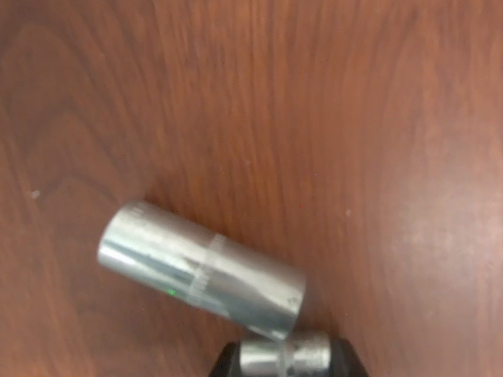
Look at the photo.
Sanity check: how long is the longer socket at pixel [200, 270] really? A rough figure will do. Around 5 centimetres long.
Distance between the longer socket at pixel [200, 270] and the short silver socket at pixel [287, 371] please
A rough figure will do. Approximately 3 centimetres.
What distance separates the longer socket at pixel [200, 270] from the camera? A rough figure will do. Looks like 8 centimetres.
